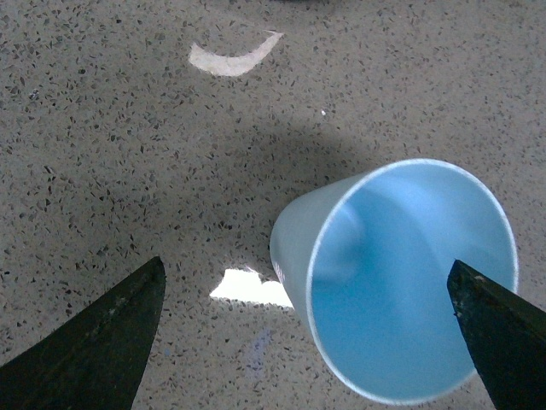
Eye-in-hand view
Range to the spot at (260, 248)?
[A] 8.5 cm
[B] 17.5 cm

B

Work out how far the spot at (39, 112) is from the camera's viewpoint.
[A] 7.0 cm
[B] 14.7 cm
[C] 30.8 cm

B

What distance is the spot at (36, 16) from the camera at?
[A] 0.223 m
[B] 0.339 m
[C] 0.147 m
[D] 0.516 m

C

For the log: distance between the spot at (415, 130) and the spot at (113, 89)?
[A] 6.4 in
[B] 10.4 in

A

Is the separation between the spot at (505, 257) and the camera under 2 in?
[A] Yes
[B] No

B

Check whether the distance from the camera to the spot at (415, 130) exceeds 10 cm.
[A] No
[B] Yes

B

